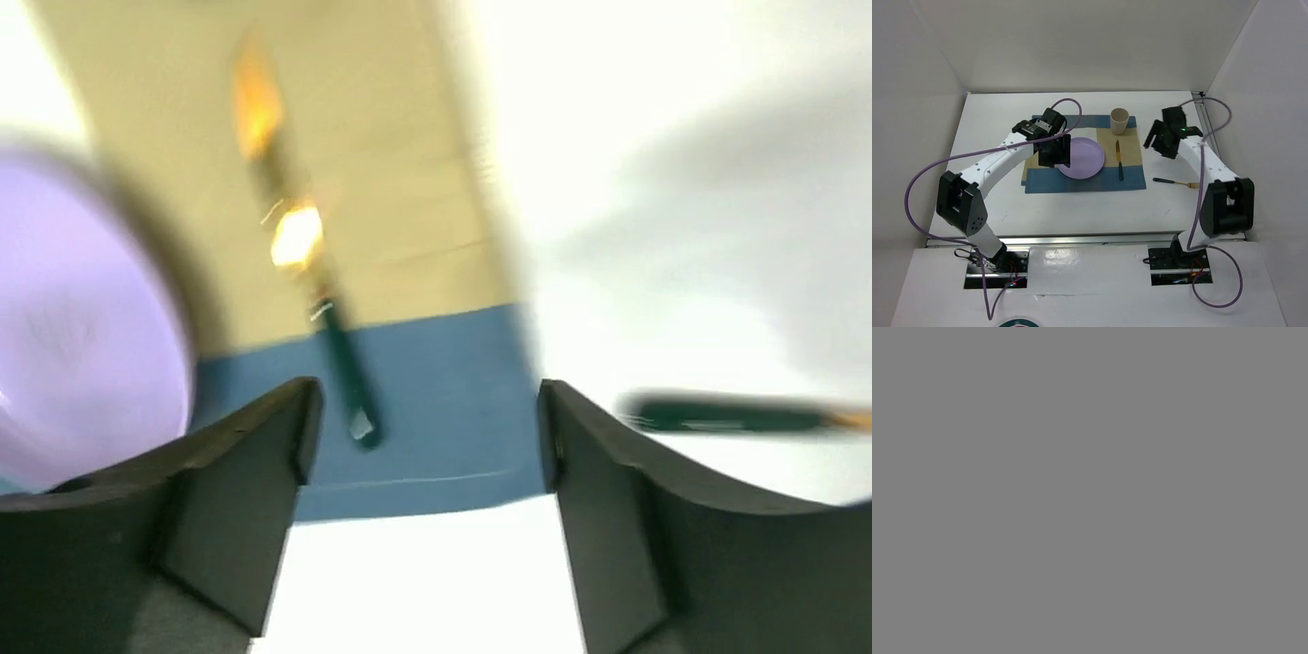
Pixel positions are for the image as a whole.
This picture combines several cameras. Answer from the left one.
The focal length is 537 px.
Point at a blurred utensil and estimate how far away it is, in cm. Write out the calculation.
Location: (736, 413)
Edges: (747, 433), (748, 398)
Span in pixels = √((748 - 747)² + (433 - 398)²) = 35 px
Real span ≈ 1.6 cm
Depth = focal length · real span / span in pixels = 537 · 1.6 / 35 = 24.5 cm
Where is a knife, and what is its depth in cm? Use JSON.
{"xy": [349, 375], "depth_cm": 26.6}
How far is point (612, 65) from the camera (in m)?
0.199
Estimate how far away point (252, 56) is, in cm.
22.7
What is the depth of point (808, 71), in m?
0.186
